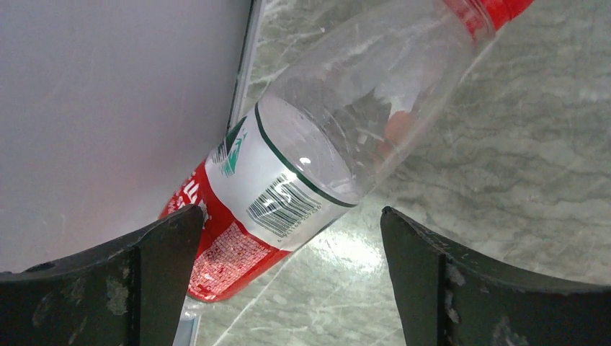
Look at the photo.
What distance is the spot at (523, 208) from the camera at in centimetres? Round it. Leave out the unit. 15
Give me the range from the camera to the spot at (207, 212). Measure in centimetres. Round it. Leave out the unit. 14
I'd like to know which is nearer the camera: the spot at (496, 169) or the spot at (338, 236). spot at (496, 169)
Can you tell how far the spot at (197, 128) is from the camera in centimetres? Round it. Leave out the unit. 20
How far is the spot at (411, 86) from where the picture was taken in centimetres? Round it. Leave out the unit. 15
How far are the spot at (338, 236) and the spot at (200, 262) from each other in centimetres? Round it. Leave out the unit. 8
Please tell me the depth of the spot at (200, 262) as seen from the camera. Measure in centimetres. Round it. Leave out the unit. 14
